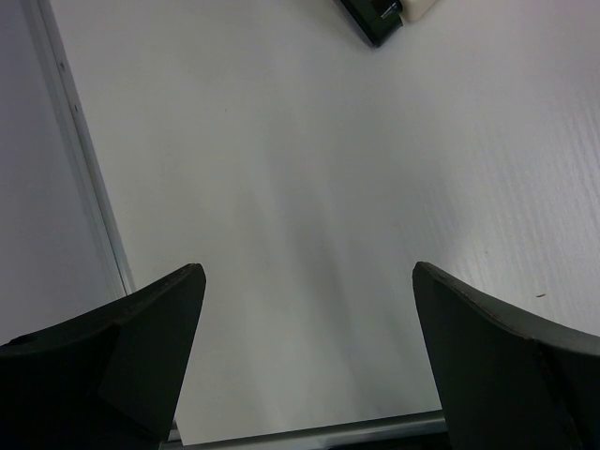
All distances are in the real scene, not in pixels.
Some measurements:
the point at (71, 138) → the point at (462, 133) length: 0.356 metres.
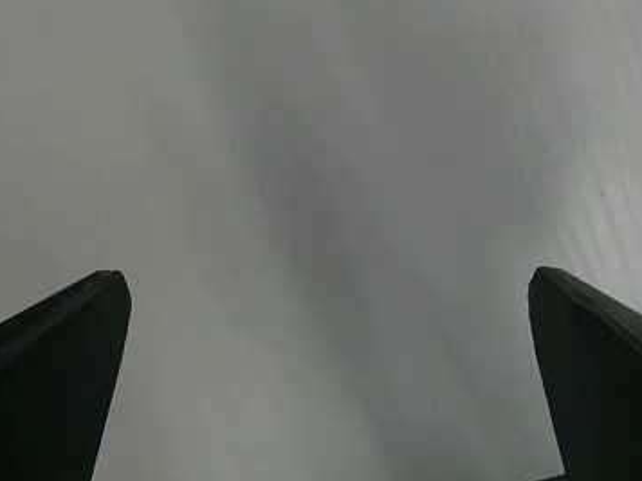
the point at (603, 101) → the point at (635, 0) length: 0.036 metres.
